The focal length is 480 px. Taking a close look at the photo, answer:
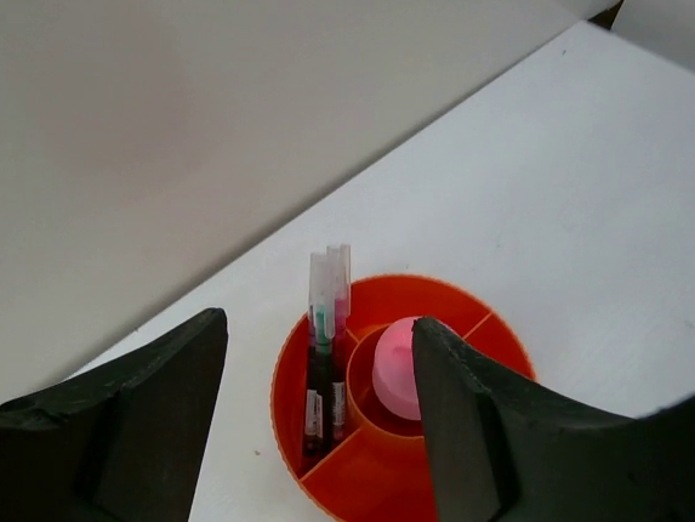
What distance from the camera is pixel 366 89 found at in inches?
15.84

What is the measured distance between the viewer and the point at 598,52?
1.868 ft

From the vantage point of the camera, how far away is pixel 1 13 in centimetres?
19.4

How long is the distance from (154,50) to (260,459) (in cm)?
26.9

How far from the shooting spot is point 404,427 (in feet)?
0.78

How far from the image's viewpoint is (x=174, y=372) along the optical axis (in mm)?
101

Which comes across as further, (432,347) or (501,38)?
(501,38)

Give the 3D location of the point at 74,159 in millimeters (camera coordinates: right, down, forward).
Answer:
(-152, -56, 260)

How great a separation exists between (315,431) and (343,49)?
10.49 inches

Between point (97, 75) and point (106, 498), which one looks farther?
point (97, 75)

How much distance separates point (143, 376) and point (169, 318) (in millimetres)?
324

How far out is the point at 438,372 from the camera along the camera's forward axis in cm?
11.0

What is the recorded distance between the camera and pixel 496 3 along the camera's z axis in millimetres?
447

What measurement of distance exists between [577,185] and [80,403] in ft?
1.58

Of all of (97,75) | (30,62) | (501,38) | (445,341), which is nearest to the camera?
(445,341)

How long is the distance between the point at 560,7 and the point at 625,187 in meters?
0.23

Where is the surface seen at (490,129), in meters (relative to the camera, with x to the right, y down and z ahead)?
(0.150, -0.138, 0.505)

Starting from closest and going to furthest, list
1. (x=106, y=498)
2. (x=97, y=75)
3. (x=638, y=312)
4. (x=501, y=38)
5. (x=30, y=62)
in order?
(x=106, y=498), (x=30, y=62), (x=97, y=75), (x=638, y=312), (x=501, y=38)

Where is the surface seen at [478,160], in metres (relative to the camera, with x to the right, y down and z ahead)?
(0.131, -0.100, 0.482)

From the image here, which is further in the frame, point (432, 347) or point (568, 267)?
point (568, 267)

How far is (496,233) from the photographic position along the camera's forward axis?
43.4cm

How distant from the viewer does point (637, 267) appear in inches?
16.22

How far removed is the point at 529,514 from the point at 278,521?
29.5cm
